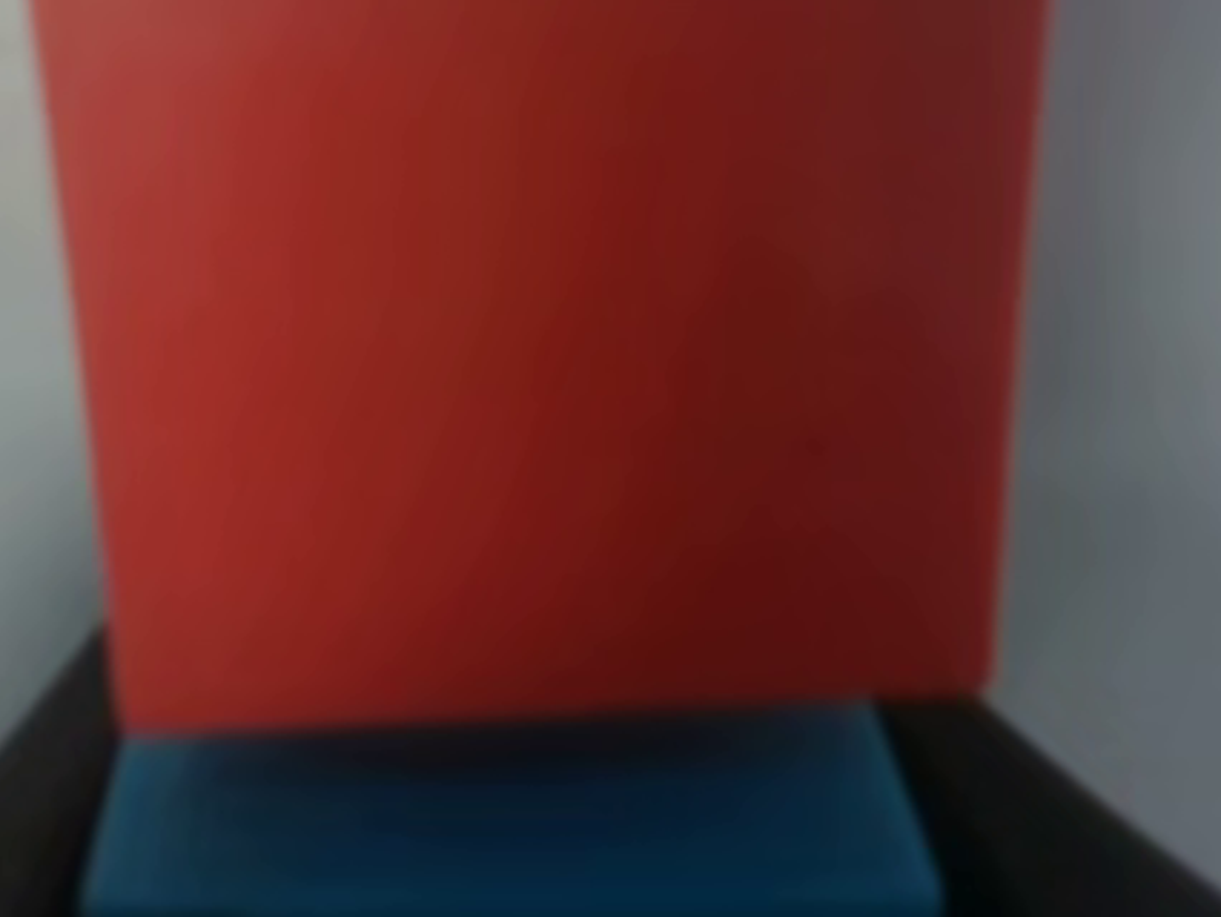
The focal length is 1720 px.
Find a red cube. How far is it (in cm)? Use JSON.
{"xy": [537, 256], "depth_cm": 7.4}
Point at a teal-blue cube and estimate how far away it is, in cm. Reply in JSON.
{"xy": [508, 826], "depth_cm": 8.8}
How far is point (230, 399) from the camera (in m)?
0.075
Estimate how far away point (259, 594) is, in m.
0.079
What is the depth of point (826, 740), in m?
0.093
